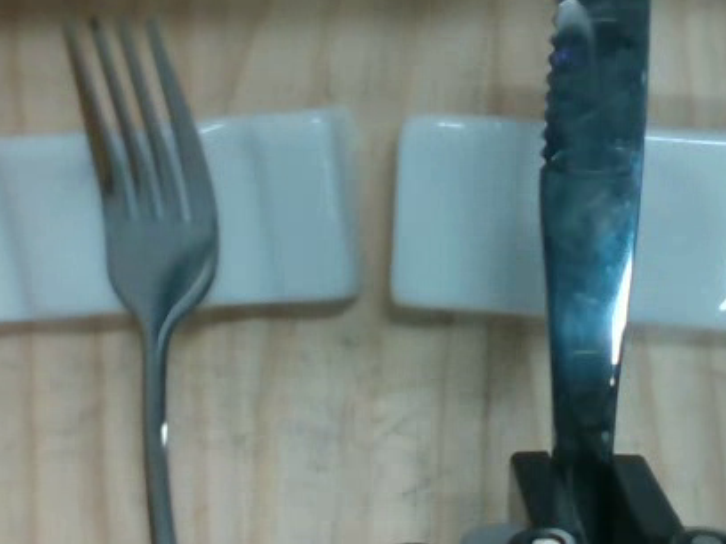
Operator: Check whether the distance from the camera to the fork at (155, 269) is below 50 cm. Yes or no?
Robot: yes
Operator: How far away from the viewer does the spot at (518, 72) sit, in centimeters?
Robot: roughly 25.6 cm
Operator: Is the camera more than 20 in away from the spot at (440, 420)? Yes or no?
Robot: no
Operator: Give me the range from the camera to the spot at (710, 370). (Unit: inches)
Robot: roughly 10.1 in
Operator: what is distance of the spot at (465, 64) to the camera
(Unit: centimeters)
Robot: roughly 25.8 cm
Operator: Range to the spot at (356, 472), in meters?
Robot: roughly 0.270 m
